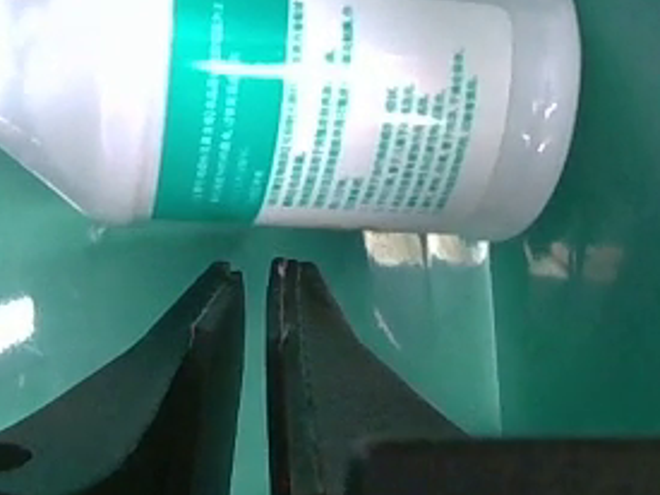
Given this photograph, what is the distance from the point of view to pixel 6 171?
0.15m

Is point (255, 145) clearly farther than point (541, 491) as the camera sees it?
Yes

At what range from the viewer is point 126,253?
0.16m

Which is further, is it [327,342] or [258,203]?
[258,203]

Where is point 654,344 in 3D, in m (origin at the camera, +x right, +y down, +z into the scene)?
(0.043, 0.013, 0.127)

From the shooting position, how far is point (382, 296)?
0.17 meters

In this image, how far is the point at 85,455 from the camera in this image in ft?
0.25

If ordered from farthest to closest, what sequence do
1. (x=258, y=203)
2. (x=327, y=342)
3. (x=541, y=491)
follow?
(x=258, y=203) > (x=327, y=342) > (x=541, y=491)

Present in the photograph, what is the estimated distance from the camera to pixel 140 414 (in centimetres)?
8.6

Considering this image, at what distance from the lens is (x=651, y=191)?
11.9 cm

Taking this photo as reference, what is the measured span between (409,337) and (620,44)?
0.256 ft

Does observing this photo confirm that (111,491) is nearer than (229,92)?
Yes

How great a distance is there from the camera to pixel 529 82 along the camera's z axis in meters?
0.13

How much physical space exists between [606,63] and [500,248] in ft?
0.17

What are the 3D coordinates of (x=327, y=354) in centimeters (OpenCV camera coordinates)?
(0.0, 1.1, 10.3)

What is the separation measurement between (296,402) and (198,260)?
7.9 cm

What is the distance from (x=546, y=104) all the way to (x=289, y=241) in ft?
0.19

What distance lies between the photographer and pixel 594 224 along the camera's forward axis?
135 mm

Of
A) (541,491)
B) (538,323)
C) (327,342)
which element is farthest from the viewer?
(538,323)

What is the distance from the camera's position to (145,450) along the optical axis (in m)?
0.08

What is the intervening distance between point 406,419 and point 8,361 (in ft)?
0.34

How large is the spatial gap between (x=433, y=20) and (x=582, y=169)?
0.106ft

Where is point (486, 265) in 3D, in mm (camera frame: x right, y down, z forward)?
(29, 3, 176)
